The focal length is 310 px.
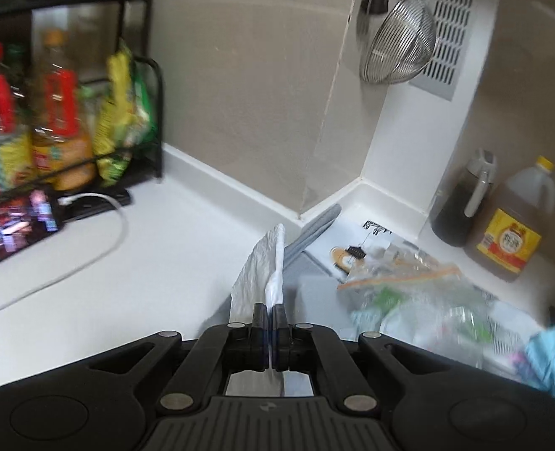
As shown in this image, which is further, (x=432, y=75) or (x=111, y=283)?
(x=432, y=75)

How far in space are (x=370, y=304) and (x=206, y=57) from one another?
418mm

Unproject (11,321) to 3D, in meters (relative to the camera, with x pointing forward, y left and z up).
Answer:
(0.259, 0.319, -0.113)

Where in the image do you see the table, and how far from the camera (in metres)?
(120, 291), 0.344 metres

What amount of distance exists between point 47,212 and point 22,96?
0.180 metres

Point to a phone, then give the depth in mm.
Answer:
[13, 228], 331 mm

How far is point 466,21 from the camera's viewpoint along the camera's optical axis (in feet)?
1.184

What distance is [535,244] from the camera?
452 millimetres

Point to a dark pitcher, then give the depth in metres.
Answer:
(462, 207), 0.533 metres

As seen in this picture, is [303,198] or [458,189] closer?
[303,198]

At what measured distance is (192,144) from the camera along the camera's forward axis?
51.2 centimetres

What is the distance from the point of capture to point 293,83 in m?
0.362

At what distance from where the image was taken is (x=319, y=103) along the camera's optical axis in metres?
0.355

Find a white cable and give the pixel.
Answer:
[74, 271]

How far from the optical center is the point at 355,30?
307 mm

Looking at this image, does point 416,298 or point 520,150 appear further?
point 520,150

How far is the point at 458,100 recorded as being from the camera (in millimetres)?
432

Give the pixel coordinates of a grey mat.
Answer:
(313,291)

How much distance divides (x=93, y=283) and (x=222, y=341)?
335mm

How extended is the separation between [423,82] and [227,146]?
352 millimetres

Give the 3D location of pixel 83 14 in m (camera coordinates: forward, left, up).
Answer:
(0.418, 0.376, 0.420)

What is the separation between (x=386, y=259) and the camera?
424 mm

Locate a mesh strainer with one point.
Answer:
[399,43]
